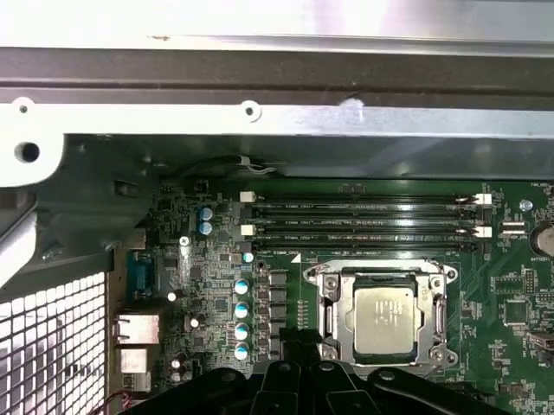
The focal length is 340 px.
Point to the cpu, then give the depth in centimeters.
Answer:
(384, 322), 21.7 centimeters

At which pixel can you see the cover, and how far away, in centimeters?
(333, 318), 21.8 centimeters

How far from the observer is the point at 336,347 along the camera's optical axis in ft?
0.72

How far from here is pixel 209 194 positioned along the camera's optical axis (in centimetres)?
22.4

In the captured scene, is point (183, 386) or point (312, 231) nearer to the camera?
point (183, 386)

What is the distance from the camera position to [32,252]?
0.09 m

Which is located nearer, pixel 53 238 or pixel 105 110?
pixel 105 110

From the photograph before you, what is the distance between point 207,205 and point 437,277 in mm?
157

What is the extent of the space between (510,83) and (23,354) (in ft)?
0.56

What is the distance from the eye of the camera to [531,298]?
0.23 meters

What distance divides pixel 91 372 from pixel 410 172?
0.679 ft

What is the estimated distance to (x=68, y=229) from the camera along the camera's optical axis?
114 mm

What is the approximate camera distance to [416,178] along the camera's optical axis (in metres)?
0.22

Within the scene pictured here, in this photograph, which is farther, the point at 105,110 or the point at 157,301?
the point at 157,301

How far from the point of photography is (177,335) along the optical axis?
0.724 feet

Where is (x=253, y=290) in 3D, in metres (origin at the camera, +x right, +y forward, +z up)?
(-0.016, 0.223, -0.051)

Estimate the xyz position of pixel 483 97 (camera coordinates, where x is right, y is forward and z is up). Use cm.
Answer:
(4.7, 7.8, 2.6)

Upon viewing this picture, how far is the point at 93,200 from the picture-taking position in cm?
11.9

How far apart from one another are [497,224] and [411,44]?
0.471ft
